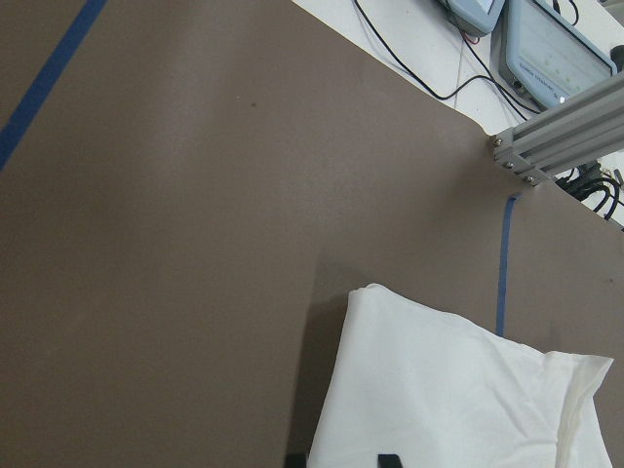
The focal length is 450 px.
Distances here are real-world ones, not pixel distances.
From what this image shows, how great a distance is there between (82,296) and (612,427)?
0.505m

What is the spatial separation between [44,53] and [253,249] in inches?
6.85

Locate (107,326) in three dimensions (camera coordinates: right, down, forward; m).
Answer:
(-0.113, 0.049, 0.250)

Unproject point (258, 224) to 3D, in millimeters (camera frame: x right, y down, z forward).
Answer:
(-37, -8, 315)

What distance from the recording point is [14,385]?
0.727 ft

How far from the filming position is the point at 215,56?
333 millimetres

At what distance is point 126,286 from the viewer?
26.0 centimetres

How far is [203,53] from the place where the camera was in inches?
12.94

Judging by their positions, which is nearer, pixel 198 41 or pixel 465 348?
pixel 198 41

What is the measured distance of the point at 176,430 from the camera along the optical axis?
254 millimetres

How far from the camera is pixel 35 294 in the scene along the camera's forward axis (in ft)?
0.776

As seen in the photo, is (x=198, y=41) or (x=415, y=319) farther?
(x=415, y=319)

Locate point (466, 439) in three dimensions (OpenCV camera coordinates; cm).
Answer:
(12.1, 15.9, 35.6)

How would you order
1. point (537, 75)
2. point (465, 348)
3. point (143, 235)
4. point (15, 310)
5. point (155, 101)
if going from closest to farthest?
point (15, 310), point (143, 235), point (155, 101), point (465, 348), point (537, 75)

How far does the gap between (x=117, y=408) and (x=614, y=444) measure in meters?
0.473

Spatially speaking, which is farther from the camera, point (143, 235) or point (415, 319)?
point (415, 319)

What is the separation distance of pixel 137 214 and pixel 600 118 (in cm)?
38.0

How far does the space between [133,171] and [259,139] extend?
95mm

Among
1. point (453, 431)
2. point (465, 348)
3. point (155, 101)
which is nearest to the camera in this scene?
point (155, 101)

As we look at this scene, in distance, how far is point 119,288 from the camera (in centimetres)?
25.8

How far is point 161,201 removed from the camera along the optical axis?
284 millimetres

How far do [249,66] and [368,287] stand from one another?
191 mm

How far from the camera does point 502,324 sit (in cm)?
41.4
